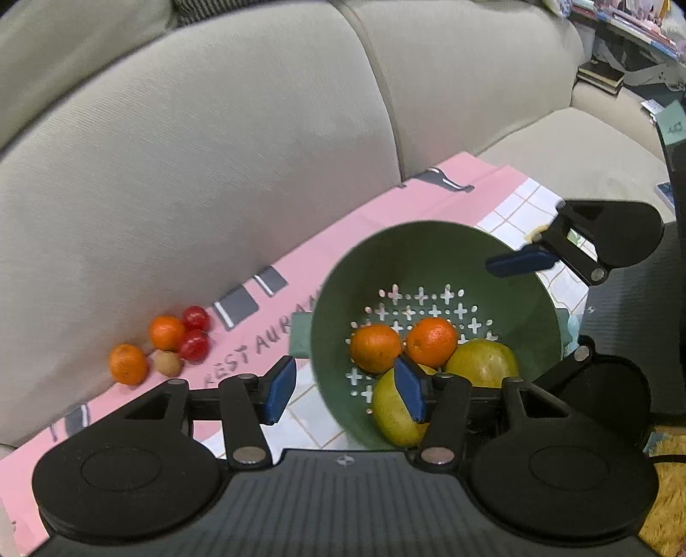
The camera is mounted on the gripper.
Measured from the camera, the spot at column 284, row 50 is 27.5 cm away.
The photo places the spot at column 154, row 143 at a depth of 24.1 cm.
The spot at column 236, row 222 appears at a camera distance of 31.8 cm.
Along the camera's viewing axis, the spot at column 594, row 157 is 45.2 cm out.
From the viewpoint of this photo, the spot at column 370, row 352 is 25.1 cm away.
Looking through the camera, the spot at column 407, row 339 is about 26.3 cm away.
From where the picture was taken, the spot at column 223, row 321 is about 32.3 cm away.
